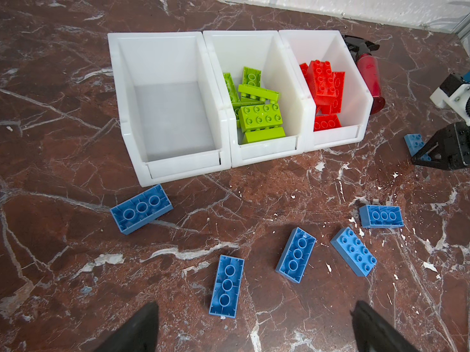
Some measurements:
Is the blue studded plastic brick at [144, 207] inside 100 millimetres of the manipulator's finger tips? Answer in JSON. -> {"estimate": false}
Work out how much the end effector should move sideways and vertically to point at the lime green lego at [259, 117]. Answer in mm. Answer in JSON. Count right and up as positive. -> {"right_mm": 11, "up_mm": 35}
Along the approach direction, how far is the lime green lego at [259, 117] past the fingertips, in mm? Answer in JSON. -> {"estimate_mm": 282}
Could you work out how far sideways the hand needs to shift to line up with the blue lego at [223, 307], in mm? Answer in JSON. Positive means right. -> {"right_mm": -37}
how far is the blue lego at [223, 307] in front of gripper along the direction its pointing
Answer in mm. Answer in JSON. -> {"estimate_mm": 117}
